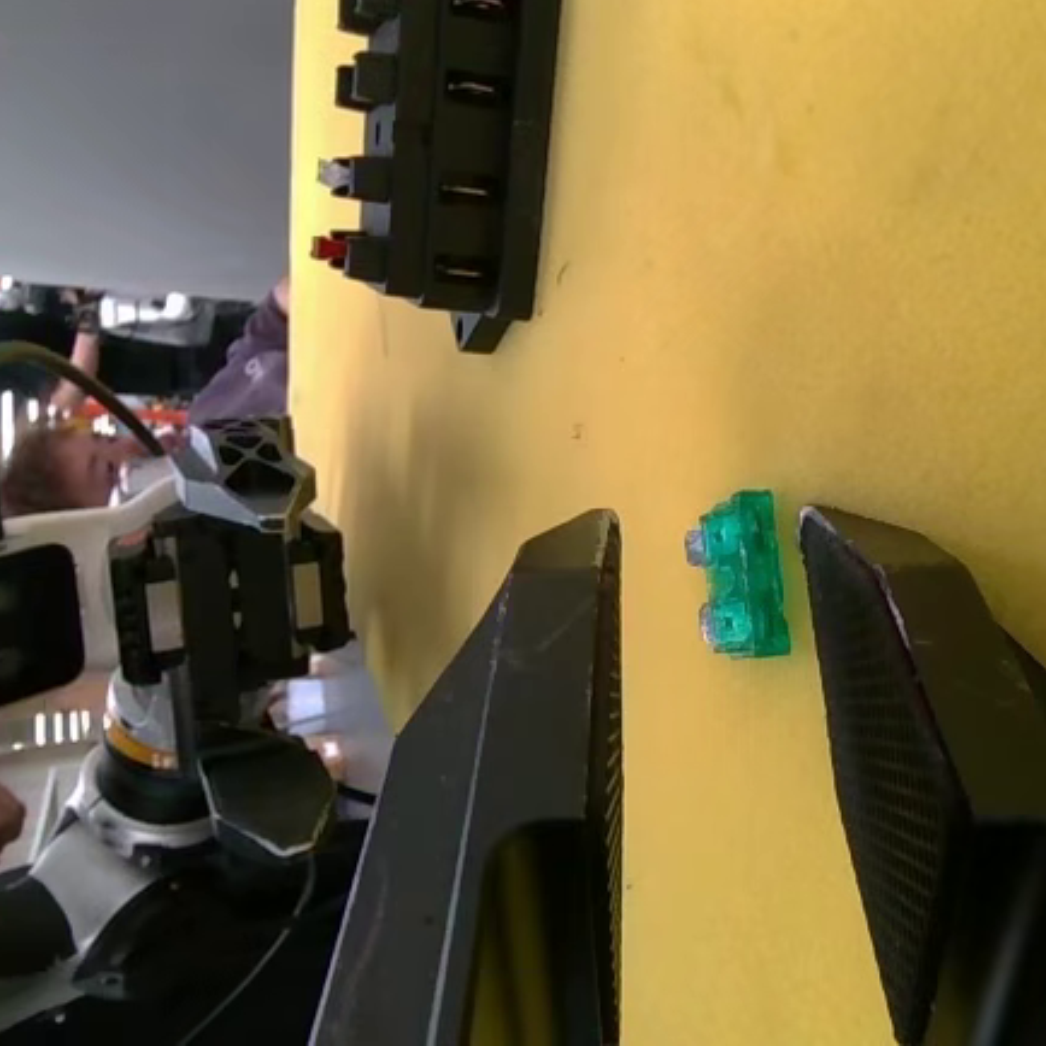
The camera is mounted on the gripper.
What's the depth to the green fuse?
10.8 centimeters.
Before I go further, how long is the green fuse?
1.8 centimeters, roughly.
